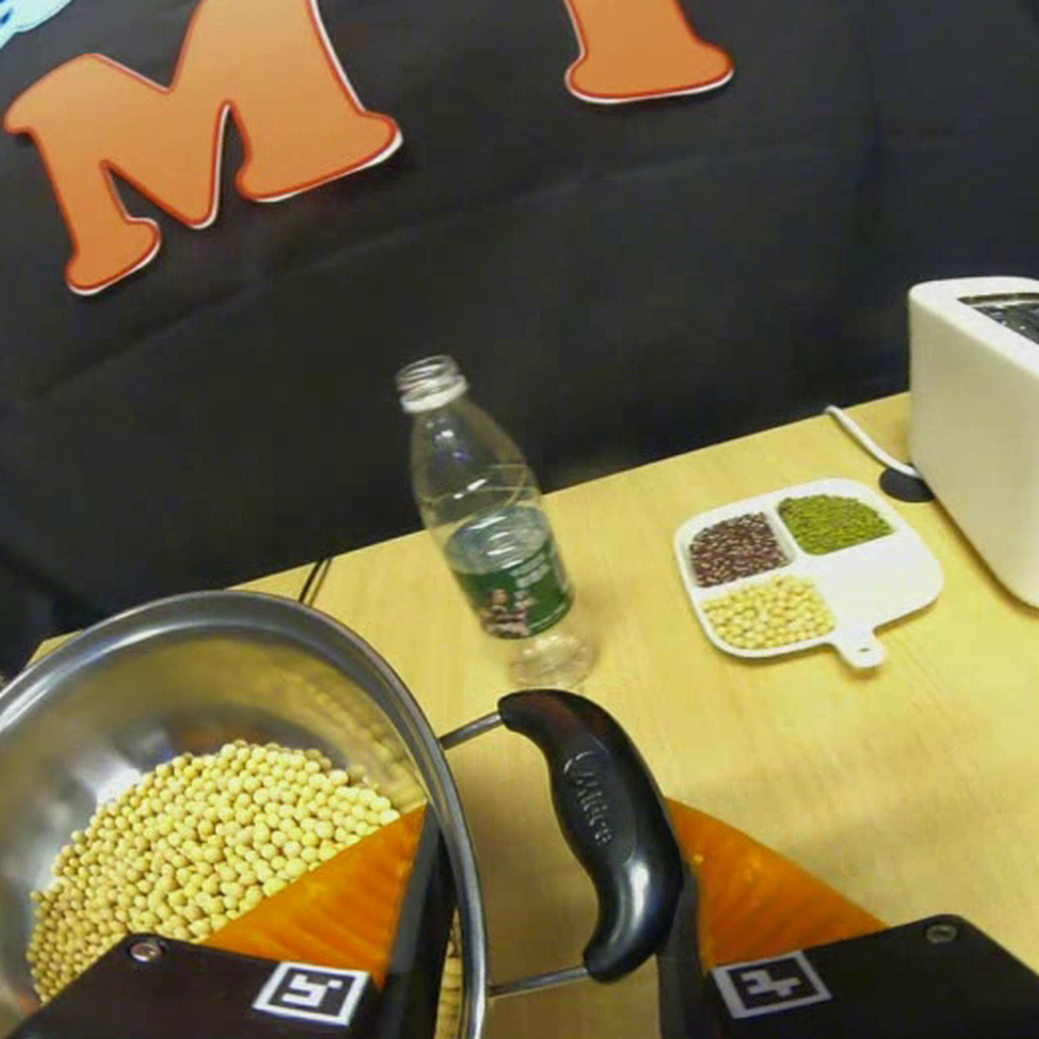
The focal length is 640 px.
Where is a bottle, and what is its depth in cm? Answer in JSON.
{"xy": [477, 495], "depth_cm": 31.4}
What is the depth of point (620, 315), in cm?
57.3
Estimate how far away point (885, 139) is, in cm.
45.6
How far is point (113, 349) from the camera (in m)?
0.51
